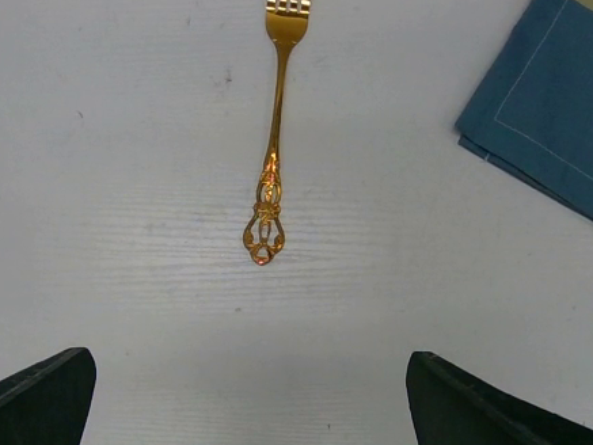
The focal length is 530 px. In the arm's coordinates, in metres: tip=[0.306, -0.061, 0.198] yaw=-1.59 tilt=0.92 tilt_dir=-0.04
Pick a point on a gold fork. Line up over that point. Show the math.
Gold fork: pixel (285, 10)
Going straight down, the gripper lands at: (253, 337)
Gap right in the picture ≈ 0.018 m
Gap up in the picture ≈ 0.204 m
Picture right, in the arm's axes = (cos(yaw), sin(yaw)) = (cos(-1.59), sin(-1.59)) = (-0.019, -1.000)
Picture up, in the arm's axes = (-sin(yaw), cos(yaw)) = (1.000, -0.019)
Move = gap right * picture right + gap up * picture up = 0.018 * (-0.019, -1.000) + 0.204 * (1.000, -0.019) = (0.204, -0.022) m
Target = tip + move = (0.306, -0.061) + (0.204, -0.022) = (0.510, -0.083) m
Length of the move = sqrt(0.204^2 + (-0.022)^2) = 0.205 m
Lined up already (within 0.02 m)? 0.205 >= 0.02, so no
